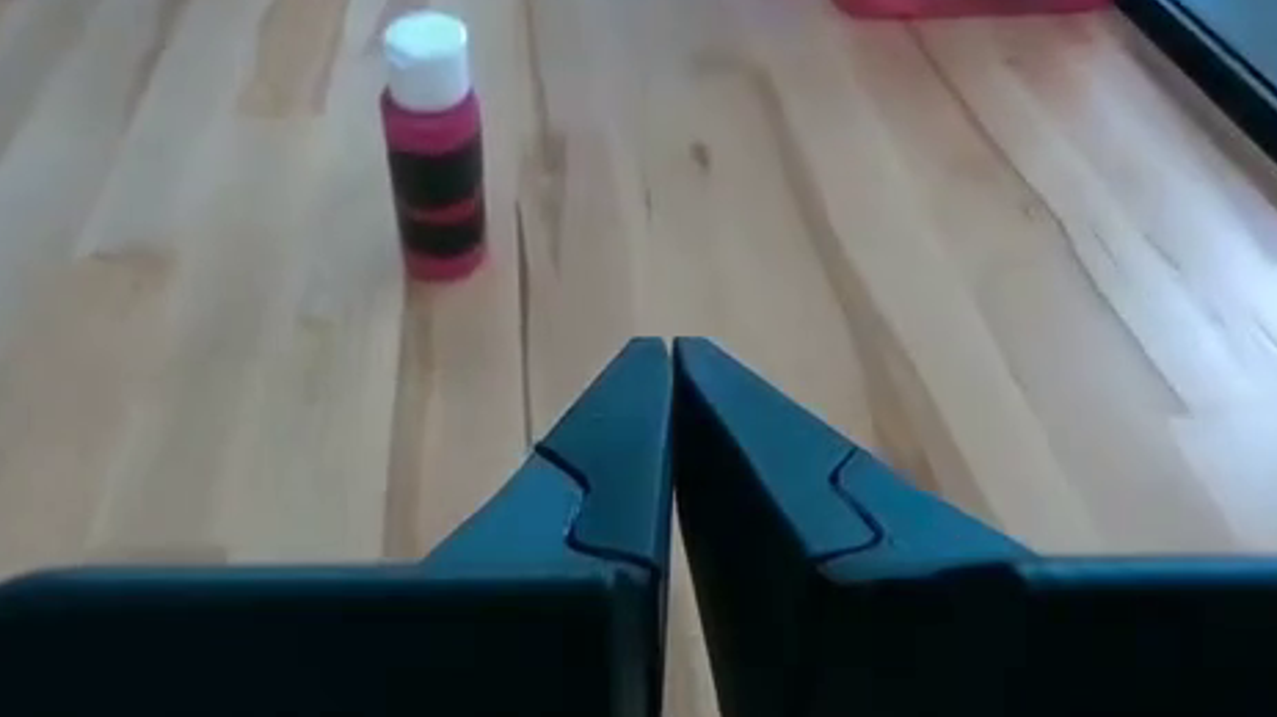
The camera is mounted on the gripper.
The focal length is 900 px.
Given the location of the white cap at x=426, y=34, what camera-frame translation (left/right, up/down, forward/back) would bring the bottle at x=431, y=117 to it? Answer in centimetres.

0.1 cm left / 2.6 cm up / 0.5 cm back

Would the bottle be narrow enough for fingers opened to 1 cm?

no

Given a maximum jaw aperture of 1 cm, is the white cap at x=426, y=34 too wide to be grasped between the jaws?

yes

